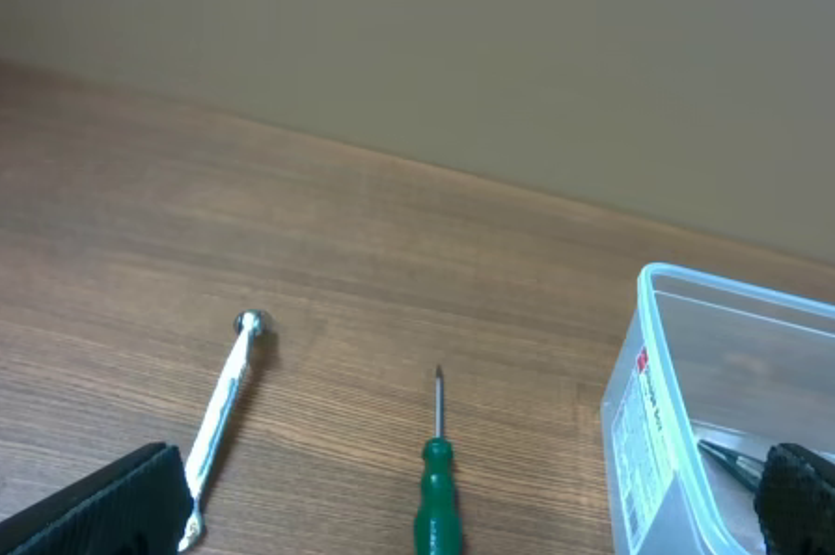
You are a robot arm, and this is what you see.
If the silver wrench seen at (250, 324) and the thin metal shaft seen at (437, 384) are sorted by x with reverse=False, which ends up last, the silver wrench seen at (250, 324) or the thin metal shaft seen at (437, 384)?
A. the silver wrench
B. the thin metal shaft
B. the thin metal shaft
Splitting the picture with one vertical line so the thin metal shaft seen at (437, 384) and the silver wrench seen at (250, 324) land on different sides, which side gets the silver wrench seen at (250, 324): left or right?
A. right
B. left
B. left
